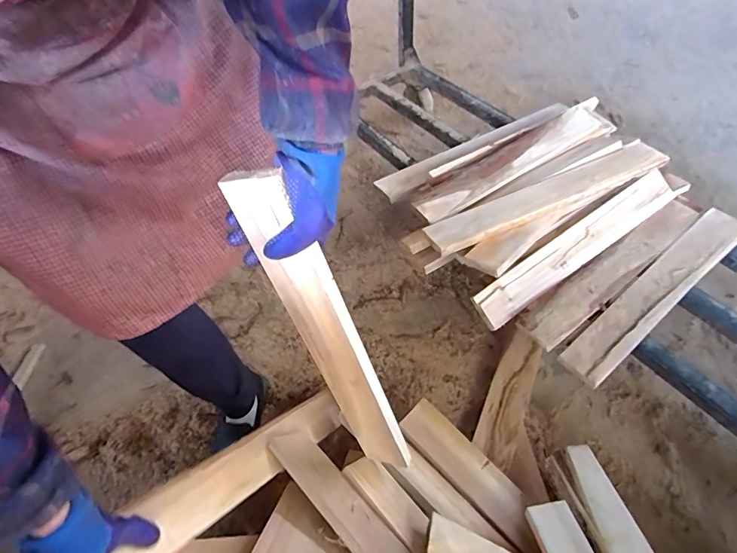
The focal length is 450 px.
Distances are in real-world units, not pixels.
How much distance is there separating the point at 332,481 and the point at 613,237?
711 millimetres

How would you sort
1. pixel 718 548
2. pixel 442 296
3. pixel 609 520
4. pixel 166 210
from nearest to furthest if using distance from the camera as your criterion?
pixel 166 210 → pixel 609 520 → pixel 718 548 → pixel 442 296

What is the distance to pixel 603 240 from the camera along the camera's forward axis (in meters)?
0.90

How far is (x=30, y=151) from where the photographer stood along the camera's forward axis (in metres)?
0.42

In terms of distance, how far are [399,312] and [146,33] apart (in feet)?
2.49

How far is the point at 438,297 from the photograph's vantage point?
1.08 m

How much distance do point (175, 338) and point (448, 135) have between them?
882 mm

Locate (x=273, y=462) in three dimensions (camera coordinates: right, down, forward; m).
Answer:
(-0.149, 0.294, 0.706)

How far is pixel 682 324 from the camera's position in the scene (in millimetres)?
990

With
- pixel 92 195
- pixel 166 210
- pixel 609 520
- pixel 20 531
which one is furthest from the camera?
pixel 609 520

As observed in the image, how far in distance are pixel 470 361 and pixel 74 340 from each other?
916 mm

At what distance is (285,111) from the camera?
0.39m

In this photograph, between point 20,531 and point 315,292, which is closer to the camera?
point 20,531

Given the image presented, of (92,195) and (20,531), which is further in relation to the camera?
(92,195)

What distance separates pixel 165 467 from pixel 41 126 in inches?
26.20

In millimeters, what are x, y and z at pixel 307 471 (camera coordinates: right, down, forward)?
(-94, 298, 686)

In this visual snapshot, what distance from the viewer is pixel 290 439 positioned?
2.393 ft

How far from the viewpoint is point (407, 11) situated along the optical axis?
1.42 metres

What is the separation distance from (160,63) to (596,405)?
0.95m

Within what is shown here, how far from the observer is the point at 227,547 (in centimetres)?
61.3

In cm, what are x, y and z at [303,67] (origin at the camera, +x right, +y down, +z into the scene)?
(-5.3, -17.0, 36.4)

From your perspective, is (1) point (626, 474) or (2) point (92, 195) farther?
(1) point (626, 474)

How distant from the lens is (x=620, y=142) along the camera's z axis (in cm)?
100.0
